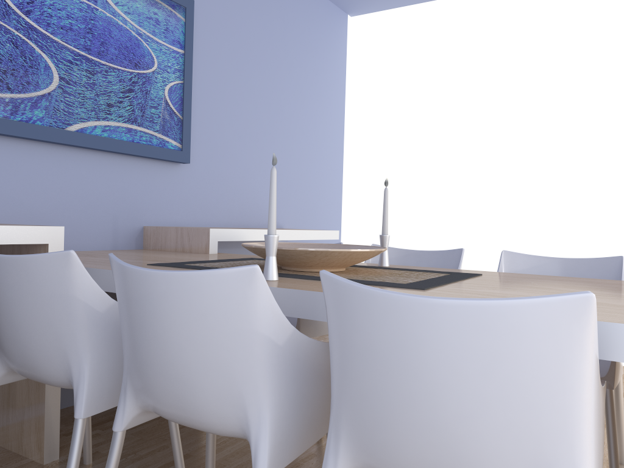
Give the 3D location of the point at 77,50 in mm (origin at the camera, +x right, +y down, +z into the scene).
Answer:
(-1037, -813, 2391)

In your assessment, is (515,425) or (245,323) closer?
(515,425)

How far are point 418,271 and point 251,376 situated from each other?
3.14ft

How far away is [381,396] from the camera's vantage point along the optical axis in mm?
884

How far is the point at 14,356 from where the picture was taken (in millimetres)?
1475

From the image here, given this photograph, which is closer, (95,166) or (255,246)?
(255,246)

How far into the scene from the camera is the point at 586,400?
776 millimetres

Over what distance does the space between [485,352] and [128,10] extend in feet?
8.21

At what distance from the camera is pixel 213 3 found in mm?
3226

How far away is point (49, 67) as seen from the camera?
7.48 feet

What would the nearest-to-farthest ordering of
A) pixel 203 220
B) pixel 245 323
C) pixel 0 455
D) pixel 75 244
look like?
pixel 245 323 < pixel 0 455 < pixel 75 244 < pixel 203 220

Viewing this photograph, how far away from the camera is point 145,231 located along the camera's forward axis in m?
2.82

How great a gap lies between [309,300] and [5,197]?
5.25ft

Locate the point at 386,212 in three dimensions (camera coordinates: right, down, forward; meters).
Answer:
(0.29, -0.08, 2.11)

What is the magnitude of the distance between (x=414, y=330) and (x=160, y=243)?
7.08 ft

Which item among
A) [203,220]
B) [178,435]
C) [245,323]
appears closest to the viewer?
[245,323]

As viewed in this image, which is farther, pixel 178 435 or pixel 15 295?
pixel 178 435

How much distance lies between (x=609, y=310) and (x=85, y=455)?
5.69 feet

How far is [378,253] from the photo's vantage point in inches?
68.3

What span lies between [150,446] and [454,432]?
5.24 ft

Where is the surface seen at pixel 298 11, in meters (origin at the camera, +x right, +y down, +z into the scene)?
(-0.10, -1.65, 4.01)

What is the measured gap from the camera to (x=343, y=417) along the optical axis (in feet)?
3.17

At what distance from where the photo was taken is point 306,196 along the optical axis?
418cm
